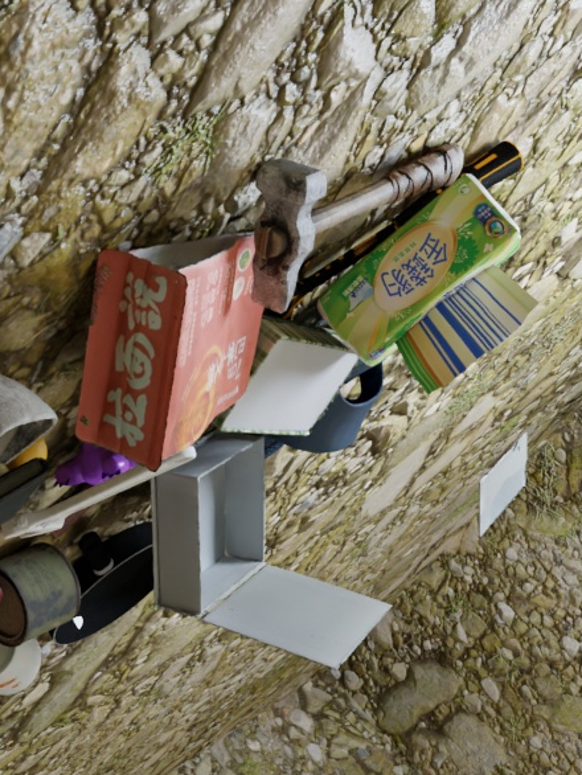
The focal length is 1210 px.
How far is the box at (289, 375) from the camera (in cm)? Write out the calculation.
Edge pixels: (314, 327), (269, 435)
Real size parallel to the image plane ≈ 11.8 cm
Apparent size = sqrt((314 - 269)^2 + (435 - 327)^2) = 117 px
Depth = focal length * real size / apparent size = 1210 * 11.8 / 117 = 122.0 cm
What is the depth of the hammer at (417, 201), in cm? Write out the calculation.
Edge pixels: (268, 309), (517, 146)
Real size parallel to the image plane ≈ 30.0 cm
Apparent size = sqrt((517 - 268)^2 + (309 - 146)^2) = 298 px
Depth = focal length * real size / apparent size = 1210 * 30.0 / 298 = 121.8 cm
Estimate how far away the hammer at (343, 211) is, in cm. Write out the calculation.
Edge pixels: (263, 304), (462, 149)
Real size parallel to the image plane ≈ 22.5 cm
Apparent size = sqrt((462 - 263)^2 + (304 - 149)^2) = 252 px
Depth = focal length * real size / apparent size = 1210 * 22.5 / 252 = 108.0 cm
